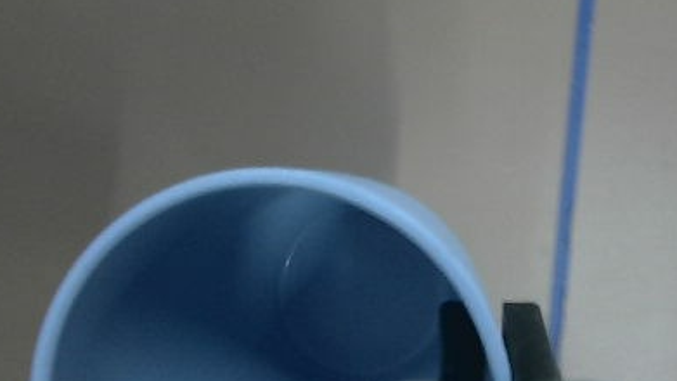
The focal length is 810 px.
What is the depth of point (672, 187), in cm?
39.4
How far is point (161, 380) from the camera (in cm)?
17.4
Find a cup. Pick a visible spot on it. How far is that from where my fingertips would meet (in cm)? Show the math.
Where the fingertips would meet: pixel (491, 349), depth: about 15.9 cm
Cup: pixel (251, 295), depth: about 21.7 cm
Ahead = object depth - fingertip depth = 21.7 - 15.9 = 5.8 cm
Right of the fingertips: about -6.0 cm
Down from the fingertips: about 0.0 cm
Total distance = sqrt(ahead^2 + right^2 + down^2) = sqrt(5.8^2 + (-6.0)^2 + 0.0^2) = 8.3 cm
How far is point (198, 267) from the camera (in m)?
0.193
